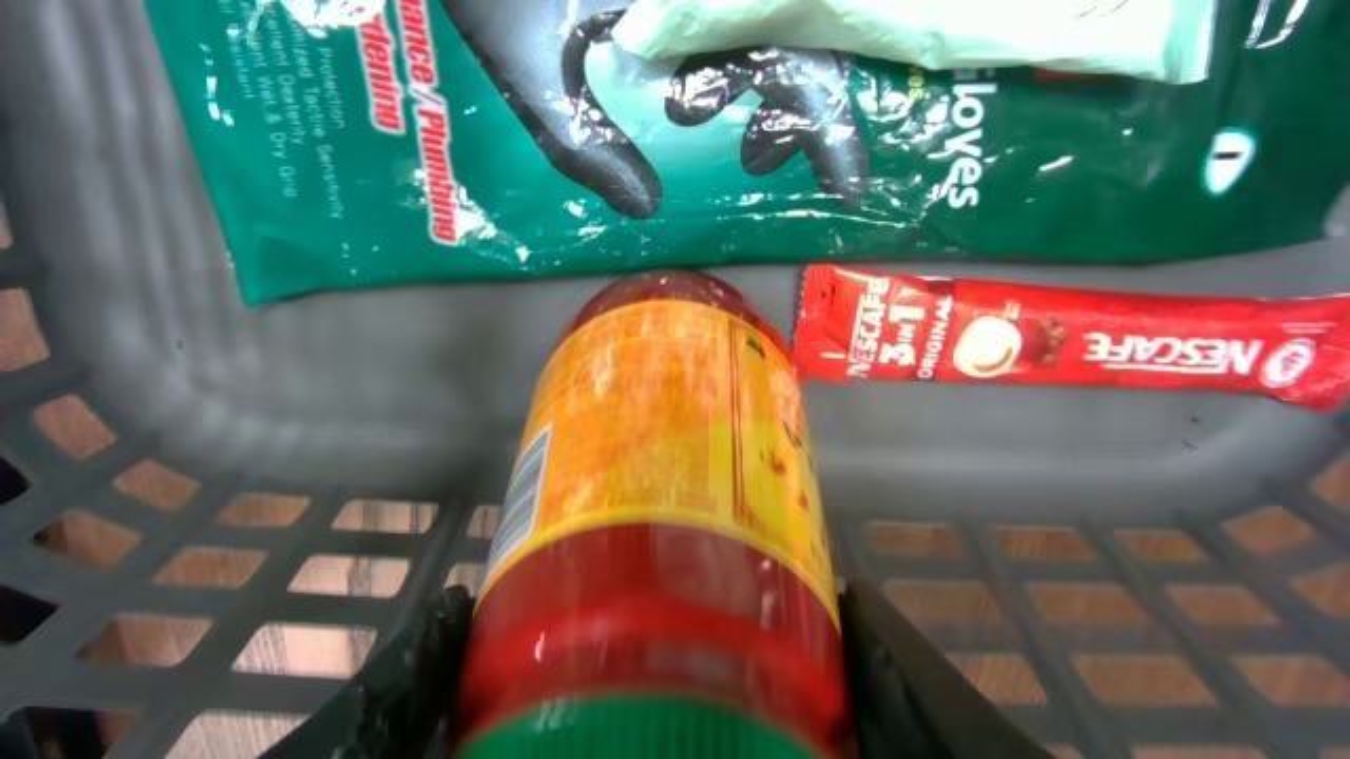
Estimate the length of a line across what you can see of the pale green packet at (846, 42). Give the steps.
Real size ~ 12.1 cm
Edge pixels: (619, 42), (1209, 42)
Size in pixels = 1209 - 619 = 590 px
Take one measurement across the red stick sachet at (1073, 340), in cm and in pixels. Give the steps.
Real size ~ 2.5 cm
Edge pixels: (1071, 383), (1076, 290)
Size in pixels = sqrt((1076 - 1071)**2 + (383 - 290)**2) = 93 px
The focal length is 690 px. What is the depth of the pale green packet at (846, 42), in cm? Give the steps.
Depth = focal length * real size / size in pixels = 690 * 12.1 / 590 = 14.2 cm
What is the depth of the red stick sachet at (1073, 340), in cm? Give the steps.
Depth = focal length * real size / size in pixels = 690 * 2.5 / 93 = 18.5 cm
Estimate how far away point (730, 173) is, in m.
0.165
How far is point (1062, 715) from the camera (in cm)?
13.8
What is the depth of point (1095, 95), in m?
0.154
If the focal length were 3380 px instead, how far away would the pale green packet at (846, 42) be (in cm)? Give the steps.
Depth = focal length * real size / size in pixels = 3380 * 12.1 / 590 = 69.3 cm
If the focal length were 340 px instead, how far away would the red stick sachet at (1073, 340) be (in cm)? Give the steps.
Depth = focal length * real size / size in pixels = 340 * 2.5 / 93 = 9.1 cm
